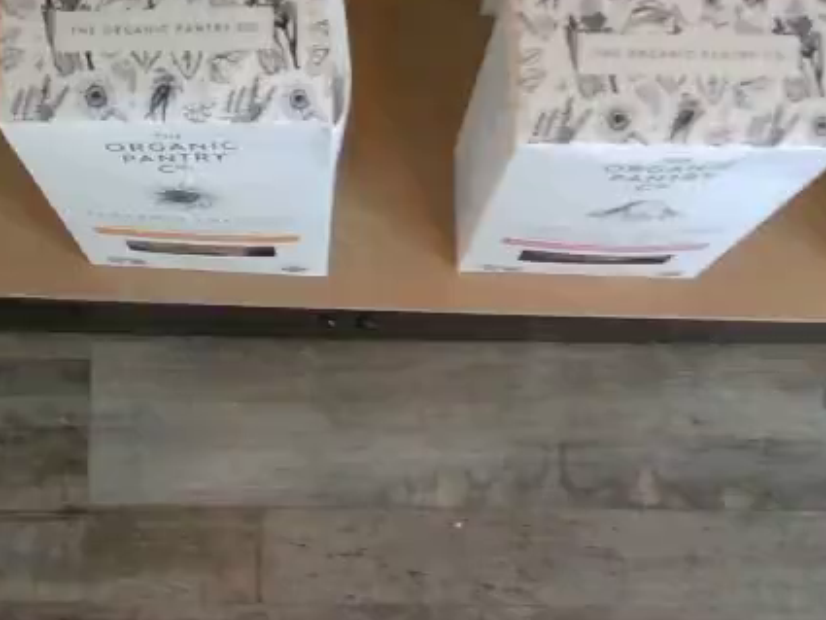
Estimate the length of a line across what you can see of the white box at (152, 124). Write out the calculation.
Actual size ≈ 12.1 cm
Edges: (0, 124), (344, 124)
Size in the image = 344 − 0 = 344 px
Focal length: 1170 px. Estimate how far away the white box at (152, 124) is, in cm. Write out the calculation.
Depth = focal length × actual size / size in the image = 1170 × 12.1 / 344 = 41.2 cm
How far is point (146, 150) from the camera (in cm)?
43.5
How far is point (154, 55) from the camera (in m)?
0.412
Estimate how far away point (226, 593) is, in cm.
64.3
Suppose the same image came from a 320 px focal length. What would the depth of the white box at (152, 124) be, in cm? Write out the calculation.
Depth = focal length × actual size / size in the image = 320 × 12.1 / 344 = 11.3 cm
